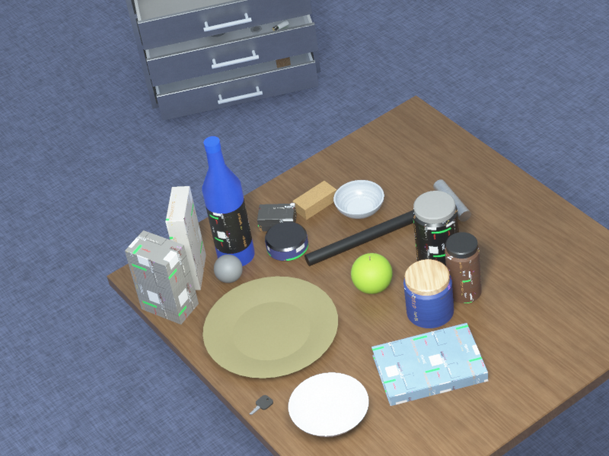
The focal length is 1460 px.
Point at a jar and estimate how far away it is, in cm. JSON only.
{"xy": [428, 294], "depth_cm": 267.3}
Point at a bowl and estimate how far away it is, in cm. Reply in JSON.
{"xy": [328, 404], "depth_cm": 263.2}
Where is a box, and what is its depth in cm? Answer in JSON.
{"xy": [186, 230], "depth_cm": 277.8}
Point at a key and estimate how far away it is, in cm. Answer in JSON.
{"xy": [263, 403], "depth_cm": 265.2}
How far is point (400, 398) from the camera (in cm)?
260.9
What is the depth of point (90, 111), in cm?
447.1
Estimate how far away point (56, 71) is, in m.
4.639
